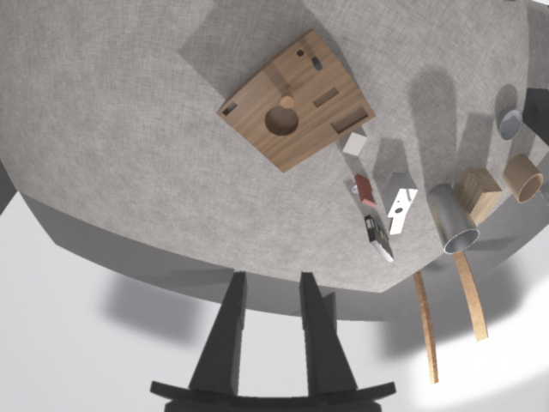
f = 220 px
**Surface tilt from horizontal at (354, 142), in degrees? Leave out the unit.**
0

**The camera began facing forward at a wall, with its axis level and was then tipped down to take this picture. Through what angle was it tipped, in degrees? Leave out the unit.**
42

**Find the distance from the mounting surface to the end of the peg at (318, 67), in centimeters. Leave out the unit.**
4.2

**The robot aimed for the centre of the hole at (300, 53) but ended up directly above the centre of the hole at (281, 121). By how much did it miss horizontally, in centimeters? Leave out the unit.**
10.3

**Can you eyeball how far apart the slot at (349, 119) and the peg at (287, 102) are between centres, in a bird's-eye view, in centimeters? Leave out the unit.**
9.6

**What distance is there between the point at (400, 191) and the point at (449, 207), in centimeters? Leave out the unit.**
13.2

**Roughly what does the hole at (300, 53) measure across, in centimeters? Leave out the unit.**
0.9

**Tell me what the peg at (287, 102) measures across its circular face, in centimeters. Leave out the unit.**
1.6

